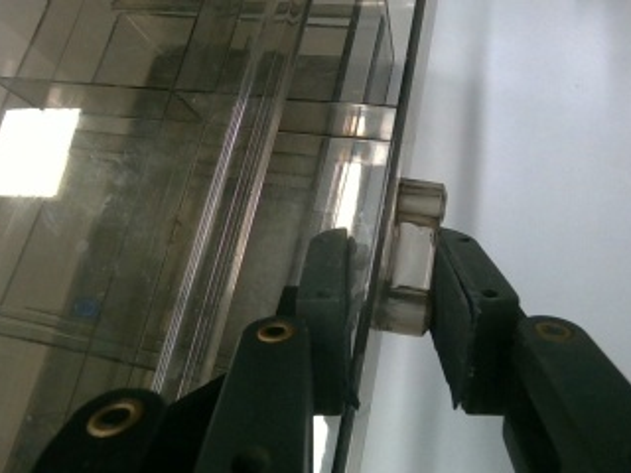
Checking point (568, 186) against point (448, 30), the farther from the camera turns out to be point (448, 30).
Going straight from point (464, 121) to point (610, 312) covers 10 cm.
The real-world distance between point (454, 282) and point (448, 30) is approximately 17 cm.
